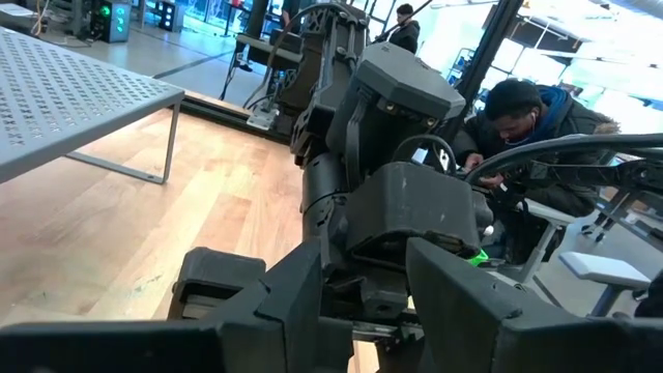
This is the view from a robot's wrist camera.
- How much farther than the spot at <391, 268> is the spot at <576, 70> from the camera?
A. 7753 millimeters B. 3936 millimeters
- B
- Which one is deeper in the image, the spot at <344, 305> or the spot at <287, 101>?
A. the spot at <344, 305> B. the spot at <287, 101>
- B
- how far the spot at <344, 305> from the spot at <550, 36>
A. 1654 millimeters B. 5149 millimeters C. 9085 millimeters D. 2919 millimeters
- B
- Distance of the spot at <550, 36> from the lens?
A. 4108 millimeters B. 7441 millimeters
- A
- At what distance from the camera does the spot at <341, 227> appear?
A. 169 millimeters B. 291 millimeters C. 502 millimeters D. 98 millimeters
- A
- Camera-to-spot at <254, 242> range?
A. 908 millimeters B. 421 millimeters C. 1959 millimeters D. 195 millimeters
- B
